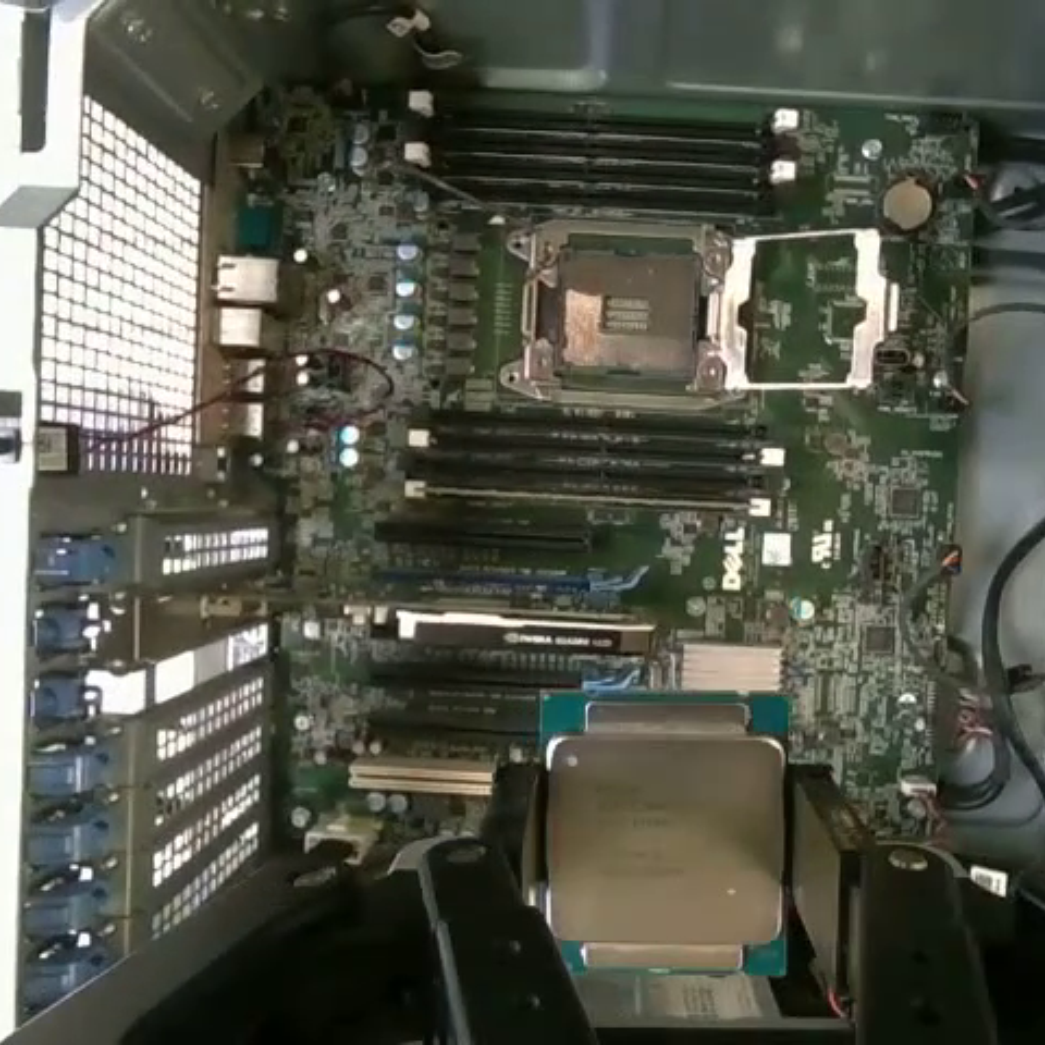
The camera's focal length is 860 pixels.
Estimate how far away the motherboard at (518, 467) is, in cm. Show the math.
Physical size ≈ 28.9 cm
Edges: (267, 459), (954, 482)
Size in the image = sqrt((954 - 267)^2 + (482 - 459)^2) = 687 px
Distance from the camera = focal length * physical size / size in the image = 860 * 28.9 / 687 = 36.2 cm
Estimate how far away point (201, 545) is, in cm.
29.6
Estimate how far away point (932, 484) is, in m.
0.363
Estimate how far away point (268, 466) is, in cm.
35.9
